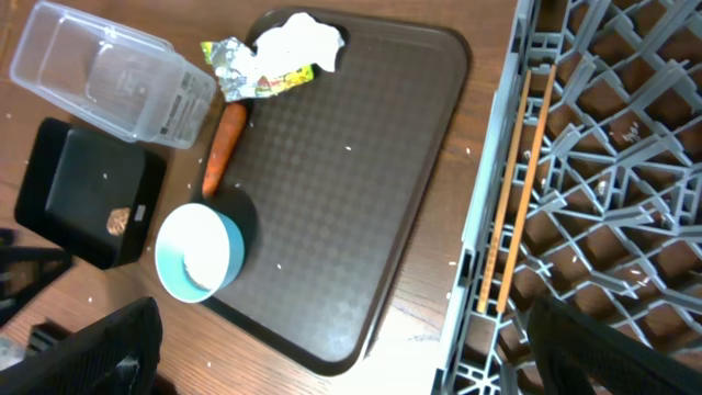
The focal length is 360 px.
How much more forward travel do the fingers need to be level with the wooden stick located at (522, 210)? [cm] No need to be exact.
22cm
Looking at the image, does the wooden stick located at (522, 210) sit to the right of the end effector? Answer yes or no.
yes
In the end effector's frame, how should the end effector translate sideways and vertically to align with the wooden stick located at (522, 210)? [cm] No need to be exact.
16cm right and 8cm down
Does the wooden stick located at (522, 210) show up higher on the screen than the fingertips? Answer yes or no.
yes
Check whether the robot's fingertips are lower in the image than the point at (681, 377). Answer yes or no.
no
